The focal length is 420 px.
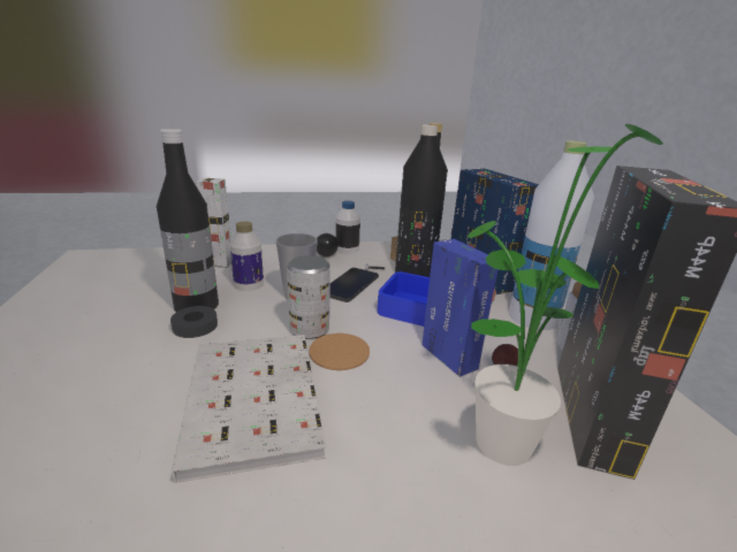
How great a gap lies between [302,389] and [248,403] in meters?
0.068

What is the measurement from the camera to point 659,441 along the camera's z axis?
0.504m

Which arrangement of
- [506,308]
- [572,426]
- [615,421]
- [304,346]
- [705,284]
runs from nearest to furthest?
1. [705,284]
2. [615,421]
3. [572,426]
4. [304,346]
5. [506,308]

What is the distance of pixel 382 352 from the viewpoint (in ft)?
2.116

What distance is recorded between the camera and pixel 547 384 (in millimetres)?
465

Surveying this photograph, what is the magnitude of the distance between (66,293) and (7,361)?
210 mm

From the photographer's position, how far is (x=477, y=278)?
53.2 cm

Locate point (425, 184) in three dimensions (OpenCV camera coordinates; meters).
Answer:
(0.108, -0.174, 0.788)

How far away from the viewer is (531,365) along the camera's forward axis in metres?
0.633

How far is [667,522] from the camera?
0.407 meters

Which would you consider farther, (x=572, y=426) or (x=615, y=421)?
(x=572, y=426)

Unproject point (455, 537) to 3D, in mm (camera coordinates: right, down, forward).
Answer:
(80, 243, 384)

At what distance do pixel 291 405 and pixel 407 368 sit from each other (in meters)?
0.184

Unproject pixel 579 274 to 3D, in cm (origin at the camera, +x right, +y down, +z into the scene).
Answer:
(19.4, -0.2, 38.0)

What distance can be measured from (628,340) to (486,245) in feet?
1.515

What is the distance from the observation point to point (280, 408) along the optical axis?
1.644ft

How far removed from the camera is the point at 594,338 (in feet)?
1.563

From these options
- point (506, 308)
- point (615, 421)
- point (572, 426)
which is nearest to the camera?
point (615, 421)

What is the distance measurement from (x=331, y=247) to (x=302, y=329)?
333 mm

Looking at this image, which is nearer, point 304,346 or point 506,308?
point 304,346

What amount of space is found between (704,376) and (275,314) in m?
2.360

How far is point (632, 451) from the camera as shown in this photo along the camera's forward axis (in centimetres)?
43.8
